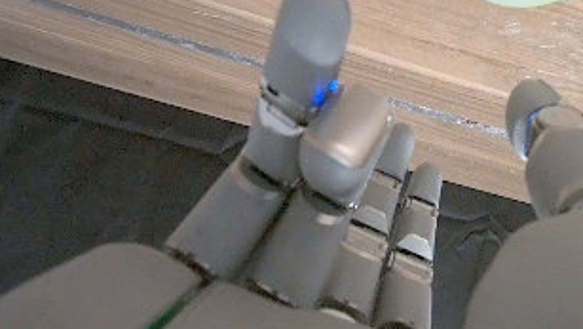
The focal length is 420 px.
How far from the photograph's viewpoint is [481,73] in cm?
28.7

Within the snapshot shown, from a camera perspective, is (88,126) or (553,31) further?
(88,126)

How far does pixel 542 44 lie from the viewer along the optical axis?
232mm

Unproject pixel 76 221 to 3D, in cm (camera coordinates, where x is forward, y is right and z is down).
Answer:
(65.8, -28.8, 7.8)

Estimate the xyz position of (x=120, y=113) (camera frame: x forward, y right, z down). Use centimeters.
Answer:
(67.0, -23.1, -6.3)

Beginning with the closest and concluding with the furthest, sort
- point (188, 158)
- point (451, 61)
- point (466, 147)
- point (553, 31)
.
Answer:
1. point (553, 31)
2. point (451, 61)
3. point (466, 147)
4. point (188, 158)

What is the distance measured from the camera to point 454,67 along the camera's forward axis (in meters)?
0.292

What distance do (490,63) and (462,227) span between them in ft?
1.292

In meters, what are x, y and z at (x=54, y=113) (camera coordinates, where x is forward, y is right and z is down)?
(0.687, -0.322, -0.062)

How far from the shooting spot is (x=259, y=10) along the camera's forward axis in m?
0.312

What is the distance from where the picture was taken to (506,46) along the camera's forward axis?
24.6 cm

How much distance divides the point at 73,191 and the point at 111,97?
132 millimetres

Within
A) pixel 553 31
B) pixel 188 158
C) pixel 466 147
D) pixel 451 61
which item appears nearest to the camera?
pixel 553 31

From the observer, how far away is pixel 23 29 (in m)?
0.527

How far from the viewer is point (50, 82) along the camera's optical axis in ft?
2.254

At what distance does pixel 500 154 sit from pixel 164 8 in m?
0.343

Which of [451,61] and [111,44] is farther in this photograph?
[111,44]

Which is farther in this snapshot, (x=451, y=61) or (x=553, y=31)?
(x=451, y=61)

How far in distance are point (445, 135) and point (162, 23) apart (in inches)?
10.96

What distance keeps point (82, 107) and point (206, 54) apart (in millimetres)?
331

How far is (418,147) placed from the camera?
0.498 meters

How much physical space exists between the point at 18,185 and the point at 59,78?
0.148 m

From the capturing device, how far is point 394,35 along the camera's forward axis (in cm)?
28.1
